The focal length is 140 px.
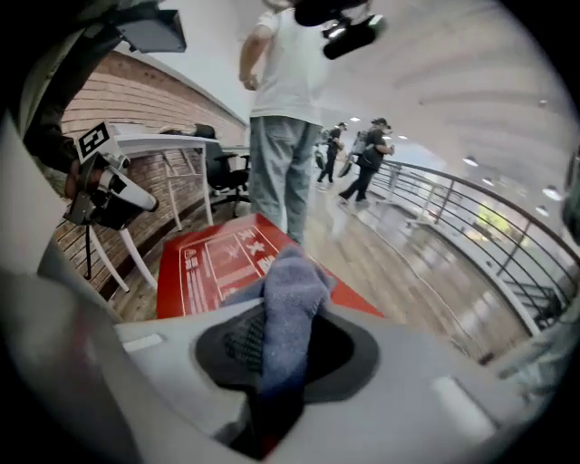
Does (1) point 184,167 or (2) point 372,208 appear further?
(2) point 372,208

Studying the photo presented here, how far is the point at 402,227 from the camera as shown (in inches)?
66.09

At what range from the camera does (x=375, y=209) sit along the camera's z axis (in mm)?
2235

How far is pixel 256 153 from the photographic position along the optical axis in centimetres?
54.0

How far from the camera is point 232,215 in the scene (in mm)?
1489

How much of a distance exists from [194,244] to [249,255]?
0.10 meters

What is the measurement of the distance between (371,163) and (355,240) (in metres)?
1.34

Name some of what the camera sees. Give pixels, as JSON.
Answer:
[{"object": "brick wall", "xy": [155, 99]}, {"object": "metal railing", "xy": [490, 226]}]

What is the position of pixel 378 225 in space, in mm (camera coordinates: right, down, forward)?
(1184, -75, 1655)

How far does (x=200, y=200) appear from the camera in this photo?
1679 millimetres

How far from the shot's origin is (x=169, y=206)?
1089 mm

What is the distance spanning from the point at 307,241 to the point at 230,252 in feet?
3.40

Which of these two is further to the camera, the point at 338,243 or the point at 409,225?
the point at 409,225

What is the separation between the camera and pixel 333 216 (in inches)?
67.98

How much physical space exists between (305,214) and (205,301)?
2.640ft

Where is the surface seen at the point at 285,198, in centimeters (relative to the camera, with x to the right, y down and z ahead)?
(-2.7, -19.2, 80.9)

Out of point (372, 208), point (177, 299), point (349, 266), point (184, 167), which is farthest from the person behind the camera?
point (372, 208)

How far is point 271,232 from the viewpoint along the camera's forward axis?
220 mm
